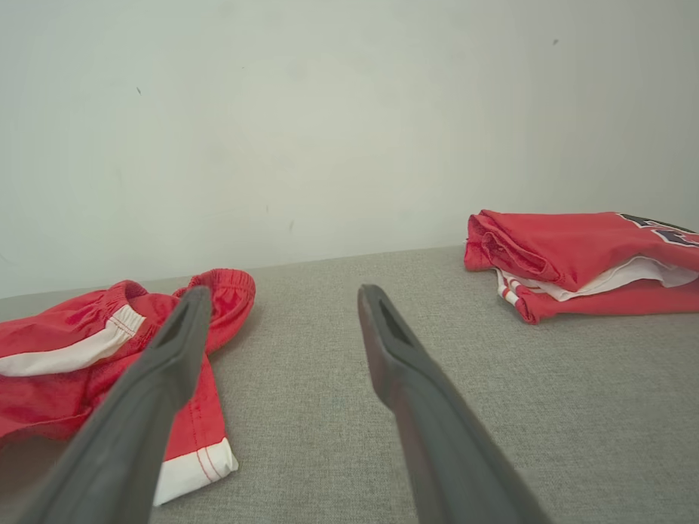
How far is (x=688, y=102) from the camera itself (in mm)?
537

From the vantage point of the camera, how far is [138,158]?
55.8 cm

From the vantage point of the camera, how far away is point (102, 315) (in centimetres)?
23.7

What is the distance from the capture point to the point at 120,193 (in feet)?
1.893

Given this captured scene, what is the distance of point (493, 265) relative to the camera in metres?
0.369

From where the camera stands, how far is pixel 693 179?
22.65 inches

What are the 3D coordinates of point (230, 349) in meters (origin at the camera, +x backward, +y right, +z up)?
(-0.291, -0.098, -0.072)

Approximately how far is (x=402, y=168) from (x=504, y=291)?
30.8 cm

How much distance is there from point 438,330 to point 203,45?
0.494 meters

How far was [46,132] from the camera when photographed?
539 millimetres

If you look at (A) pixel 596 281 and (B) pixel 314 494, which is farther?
(A) pixel 596 281

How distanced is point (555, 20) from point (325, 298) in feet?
1.513

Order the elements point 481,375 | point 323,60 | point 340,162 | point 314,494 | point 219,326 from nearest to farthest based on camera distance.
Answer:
point 314,494 < point 481,375 < point 219,326 < point 323,60 < point 340,162

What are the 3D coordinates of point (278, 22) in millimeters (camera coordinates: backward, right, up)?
(-496, -94, 319)

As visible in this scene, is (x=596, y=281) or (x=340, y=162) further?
(x=340, y=162)

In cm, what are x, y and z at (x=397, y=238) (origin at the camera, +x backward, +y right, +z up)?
(-61.0, 7.6, 3.7)

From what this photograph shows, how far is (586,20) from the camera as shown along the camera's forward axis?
500mm

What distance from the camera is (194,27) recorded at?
0.494m

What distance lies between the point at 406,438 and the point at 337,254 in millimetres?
549

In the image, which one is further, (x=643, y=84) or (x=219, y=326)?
(x=643, y=84)

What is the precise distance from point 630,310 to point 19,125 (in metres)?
0.826

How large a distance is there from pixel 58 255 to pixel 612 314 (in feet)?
2.651

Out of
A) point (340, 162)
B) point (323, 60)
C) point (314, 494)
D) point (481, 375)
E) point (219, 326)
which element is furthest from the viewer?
point (340, 162)
